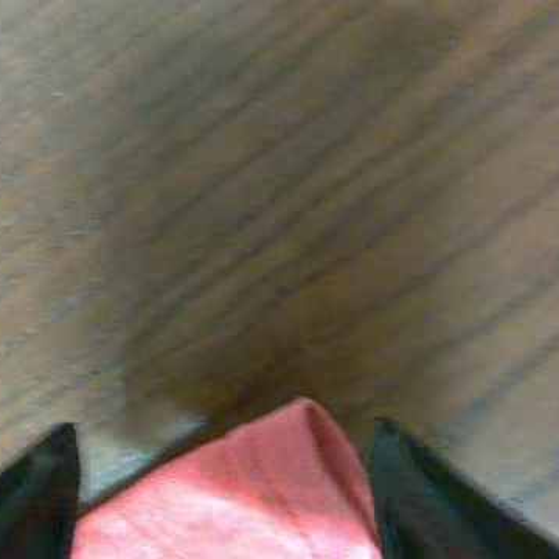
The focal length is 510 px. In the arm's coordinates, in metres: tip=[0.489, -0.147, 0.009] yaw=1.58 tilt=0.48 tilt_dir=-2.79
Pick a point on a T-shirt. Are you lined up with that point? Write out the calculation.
T-shirt: pixel (241, 482)
Spot straight below the gripper: (229, 444)
Offset right in the image ≈ 0.003 m
Offset up in the image ≈ -0.007 m
Image right, in the arm's axes = (cos(yaw), sin(yaw)) = (cos(1.58), sin(1.58)) = (-0.009, 1.000)
Image up, in the arm's axes = (-sin(yaw), cos(yaw)) = (-1.000, -0.009)
Move = offset right × image right + offset up × image up = 0.003 × (-0.009, 1.000) + (-0.007) × (-1.000, -0.009) = (0.007, 0.003) m
Goal = tip + move = (0.489, -0.147) + (0.007, 0.003) = (0.496, -0.144) m
Length of the move = √(0.007² + 0.003²) = 0.008 m
Lined up (within 0.02 m)? 0.008 < 0.02, so yes
